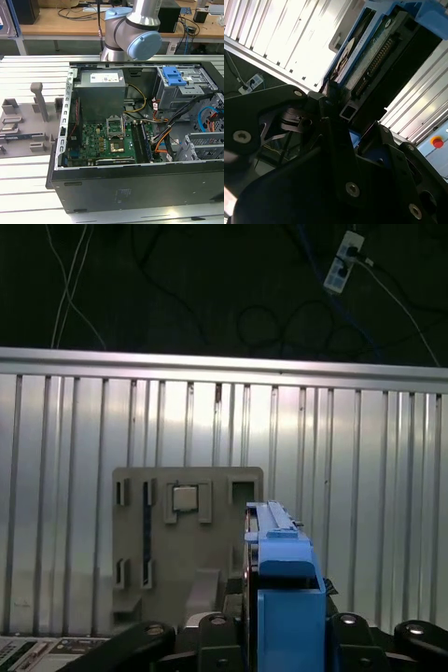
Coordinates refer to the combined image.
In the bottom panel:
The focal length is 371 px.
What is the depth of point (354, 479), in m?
0.528
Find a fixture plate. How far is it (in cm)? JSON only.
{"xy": [190, 533], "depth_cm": 50.7}
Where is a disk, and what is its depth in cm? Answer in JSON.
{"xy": [282, 589], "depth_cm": 11.8}
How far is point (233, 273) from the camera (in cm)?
137.9
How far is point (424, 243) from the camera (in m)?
1.407
